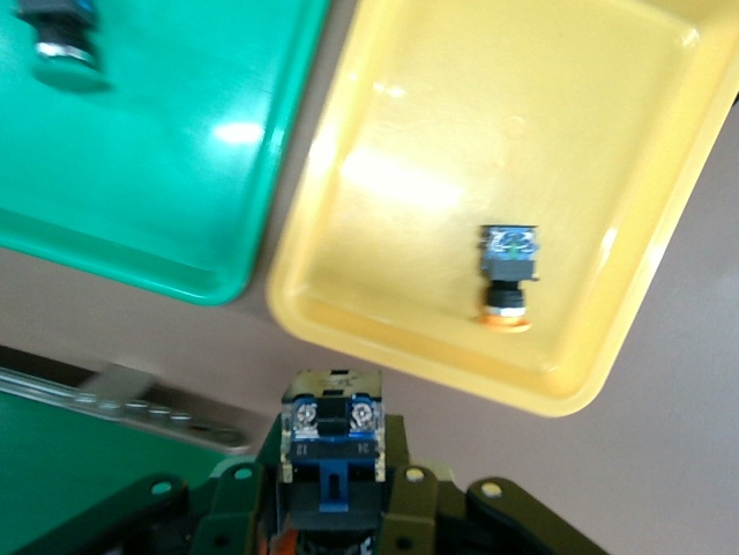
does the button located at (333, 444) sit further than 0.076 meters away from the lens Yes.
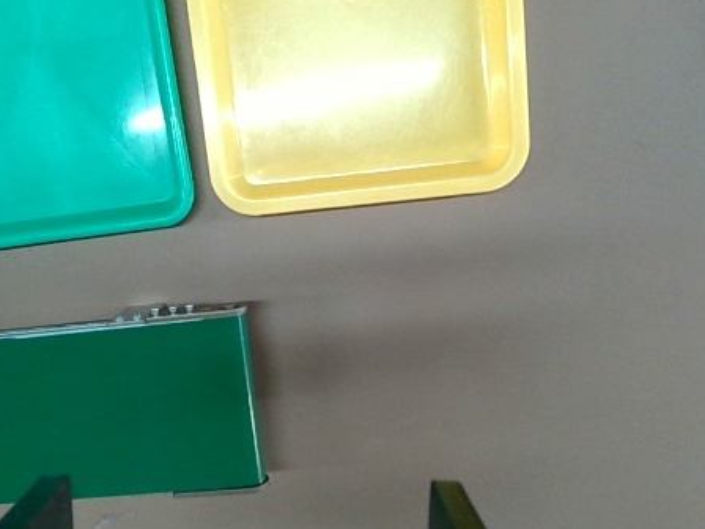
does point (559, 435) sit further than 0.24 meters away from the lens Yes.
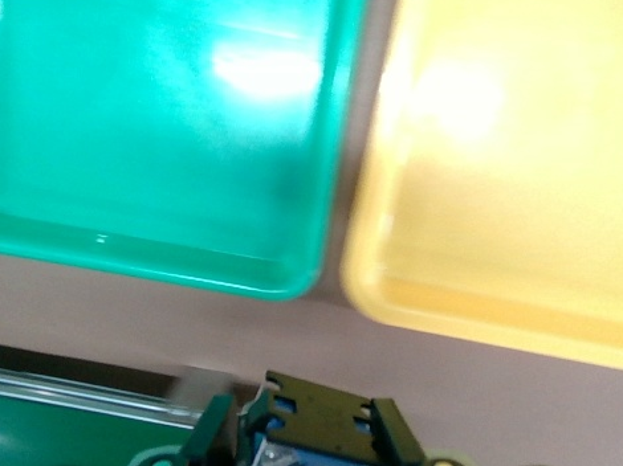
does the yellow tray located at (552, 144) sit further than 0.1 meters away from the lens Yes.
